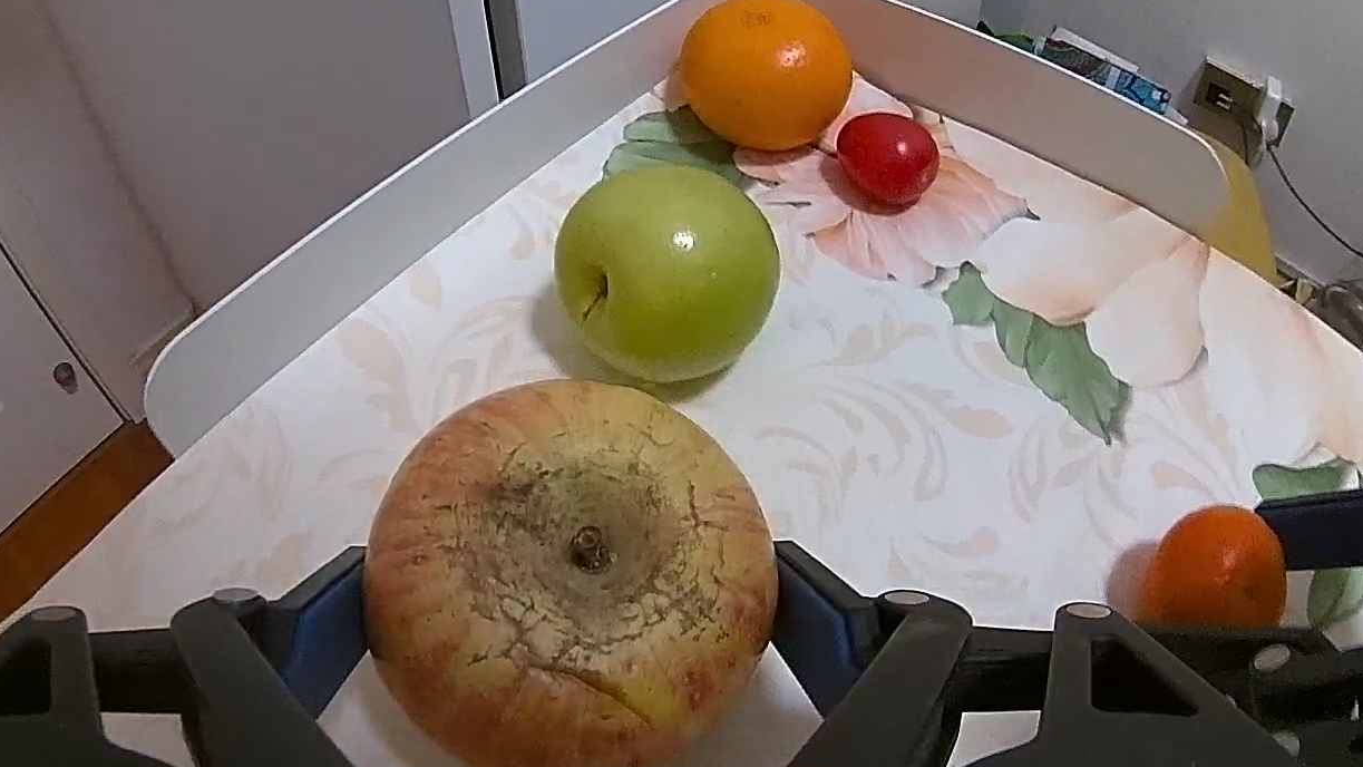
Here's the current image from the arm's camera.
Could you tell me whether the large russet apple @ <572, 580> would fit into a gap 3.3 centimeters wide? no
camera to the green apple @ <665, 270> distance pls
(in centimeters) 18.1
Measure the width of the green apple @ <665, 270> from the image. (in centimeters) 5.3
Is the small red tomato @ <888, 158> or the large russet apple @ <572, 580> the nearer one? large russet apple
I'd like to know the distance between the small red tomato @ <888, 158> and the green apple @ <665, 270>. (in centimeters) 10.4
